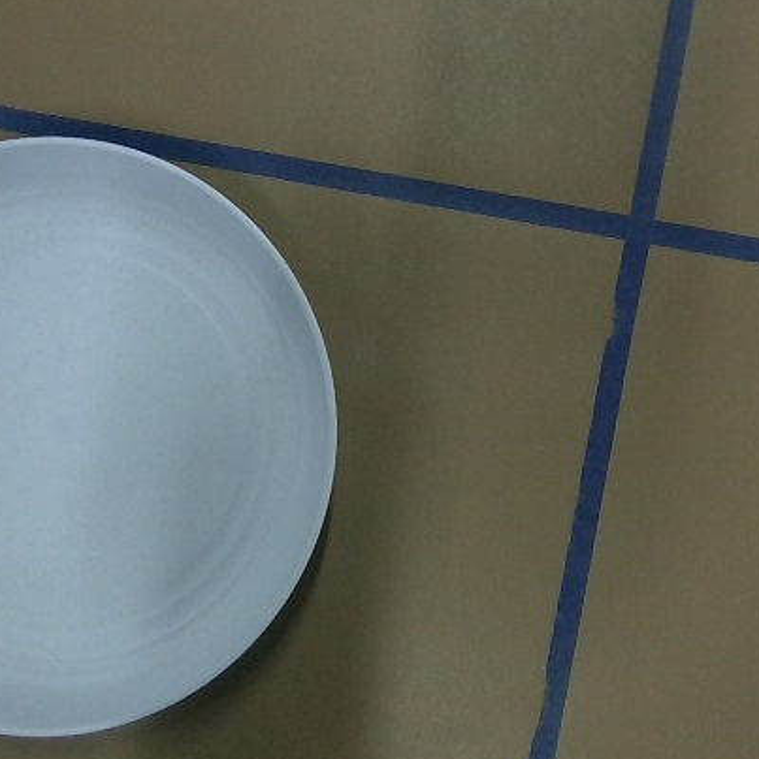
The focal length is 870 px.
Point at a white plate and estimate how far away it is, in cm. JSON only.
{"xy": [59, 411], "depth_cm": 35.5}
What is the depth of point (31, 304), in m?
0.356
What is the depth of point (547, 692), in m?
0.345
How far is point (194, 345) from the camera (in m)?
0.353
